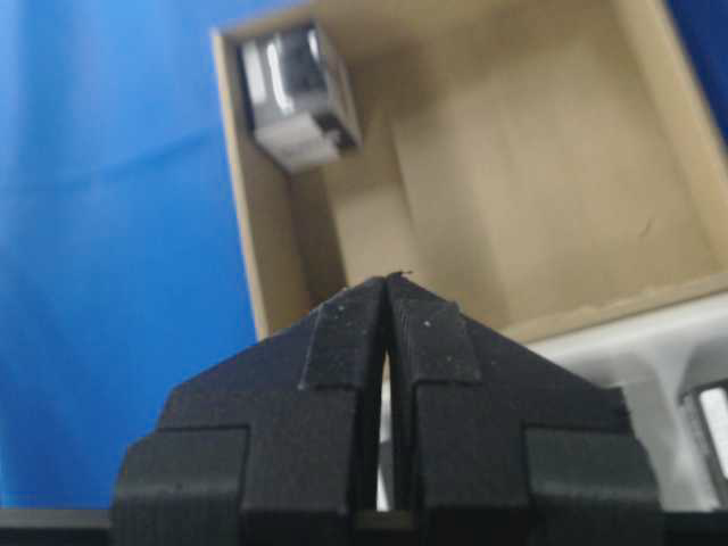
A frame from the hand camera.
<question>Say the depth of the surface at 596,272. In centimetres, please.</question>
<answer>37.7</answer>
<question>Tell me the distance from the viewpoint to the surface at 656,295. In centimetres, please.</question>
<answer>32.7</answer>
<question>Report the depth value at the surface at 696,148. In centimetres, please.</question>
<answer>34.4</answer>
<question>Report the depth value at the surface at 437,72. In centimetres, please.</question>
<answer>42.7</answer>
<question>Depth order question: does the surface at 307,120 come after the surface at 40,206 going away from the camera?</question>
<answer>no</answer>
